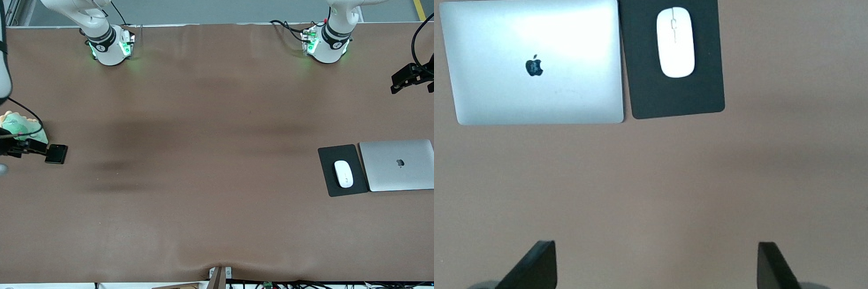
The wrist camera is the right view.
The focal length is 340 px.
**Confirm or deny: the mouse near 676,43 is wider than 9 centimeters. True or false?**
False.

**Looking at this photo, what's the depth of the mouse near 676,43 (cm)?**
56.9

**Give the true size of the mouse near 676,43 along its longest axis. [cm]**
11.2

